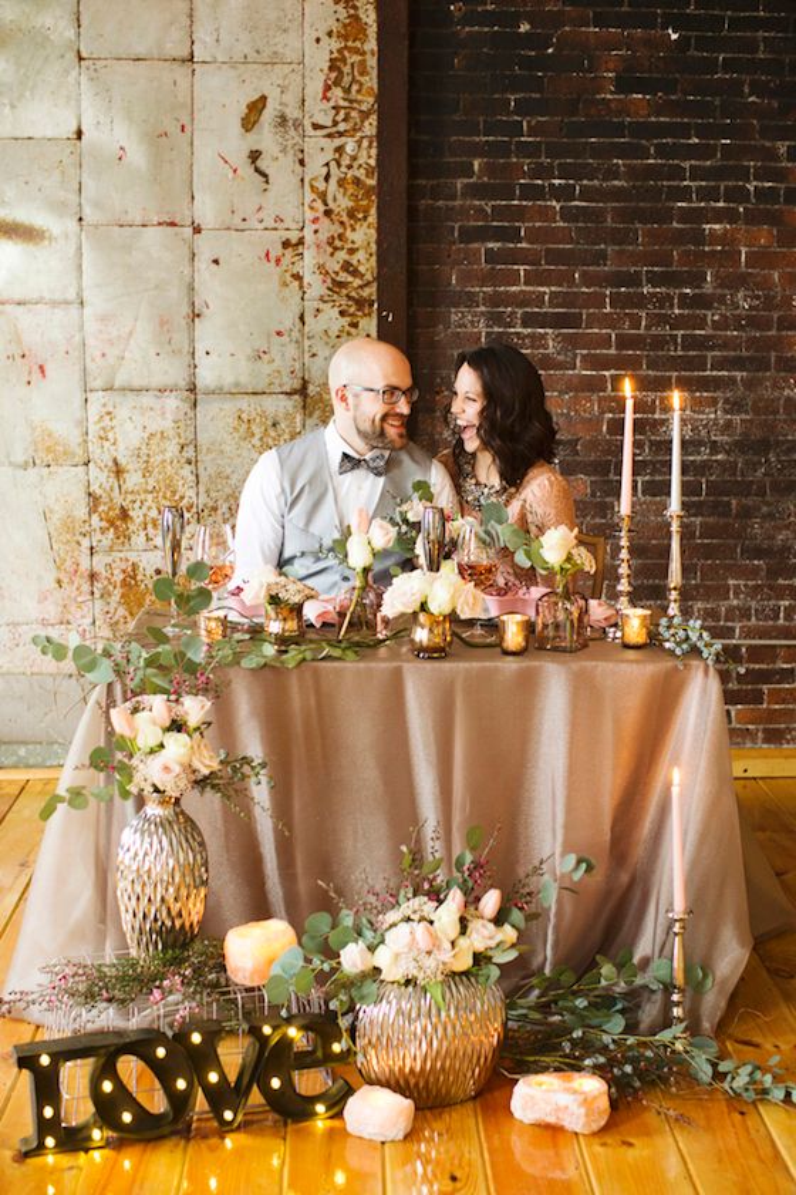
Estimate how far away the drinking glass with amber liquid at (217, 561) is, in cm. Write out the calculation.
Endpoints: (216, 524), (214, 593)
Actual size ~ 15.7 cm
Apparent size = sqrt((216 - 214)**2 + (593 - 524)**2) = 69 px
Focal length ~ 1460 px
Depth = focal length * actual size / apparent size = 1460 * 15.7 / 69 = 332.2 cm
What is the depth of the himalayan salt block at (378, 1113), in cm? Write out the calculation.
Endpoints: (342, 1112), (415, 1112)
Actual size ~ 12.9 cm
Apparent size = 415 - 342 = 73 px
Depth = focal length * actual size / apparent size = 1460 * 12.9 / 73 = 258.0 cm
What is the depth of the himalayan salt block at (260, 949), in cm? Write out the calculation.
Endpoints: (223, 944), (297, 944)
Actual size ~ 14.1 cm
Apparent size = 297 - 223 = 74 px
Depth = focal length * actual size / apparent size = 1460 * 14.1 / 74 = 278.2 cm
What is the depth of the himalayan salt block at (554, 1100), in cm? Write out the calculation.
Endpoints: (512, 1091), (611, 1110)
Actual size ~ 18.1 cm
Apparent size = sqrt((611 - 512)**2 + (1110 - 1091)**2) = 101 px
Depth = focal length * actual size / apparent size = 1460 * 18.1 / 101 = 261.6 cm
